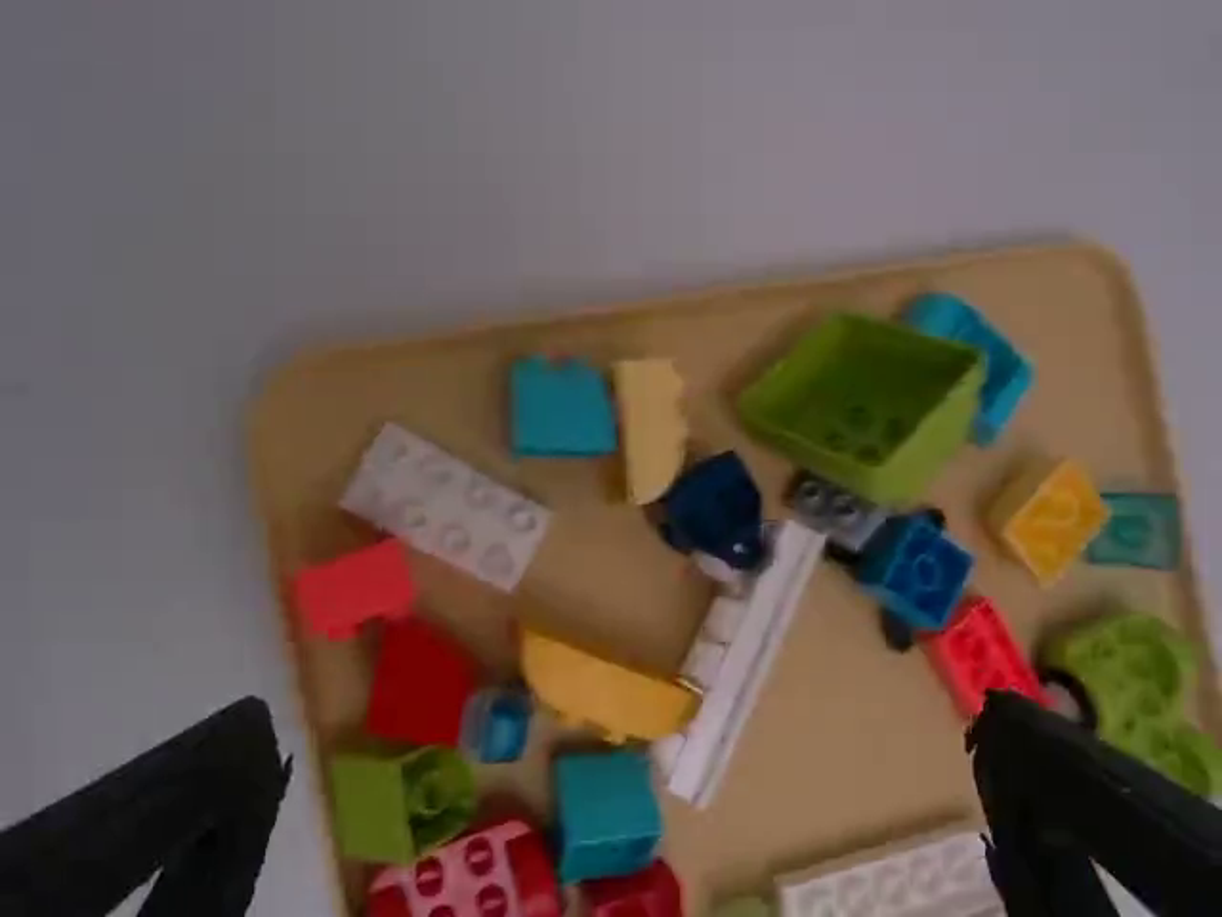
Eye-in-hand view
Suppose the image is mirrored top-to-bottom; is the curved yellow block at pixel (608, 690) then positioned lower in it than the dark blue block at pixel (716, 512)? Answer: no
If a cloth is pulled across the picture starting from the right edge, which gets covered first: the dark blue block at pixel (716, 512) or the small yellow block at pixel (1049, 518)? Answer: the small yellow block
If I poke the left side of the dark blue block at pixel (716, 512), as seen in the image, does it move closer to the small yellow block at pixel (1049, 518)? Answer: yes
